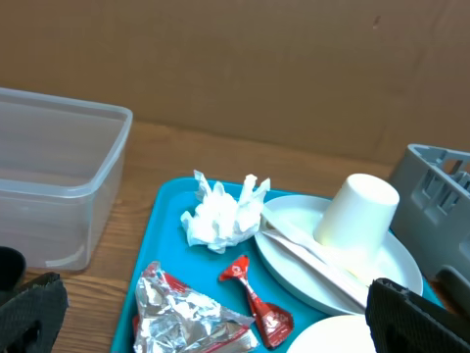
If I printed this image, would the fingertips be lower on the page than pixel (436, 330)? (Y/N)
N
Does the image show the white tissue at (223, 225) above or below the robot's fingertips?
above
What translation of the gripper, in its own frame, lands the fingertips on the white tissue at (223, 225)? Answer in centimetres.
0.7 cm right / 11.5 cm down / 20.1 cm forward
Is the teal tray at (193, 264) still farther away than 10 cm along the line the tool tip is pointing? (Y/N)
Y
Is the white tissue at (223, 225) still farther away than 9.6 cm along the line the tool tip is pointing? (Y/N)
Y
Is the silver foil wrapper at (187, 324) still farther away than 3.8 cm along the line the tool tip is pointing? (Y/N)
Y
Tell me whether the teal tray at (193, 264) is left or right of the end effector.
left
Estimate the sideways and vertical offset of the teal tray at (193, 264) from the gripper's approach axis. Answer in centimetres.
2.4 cm left / 14.7 cm down
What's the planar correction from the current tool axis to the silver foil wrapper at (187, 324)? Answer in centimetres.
2.1 cm left / 12.8 cm down
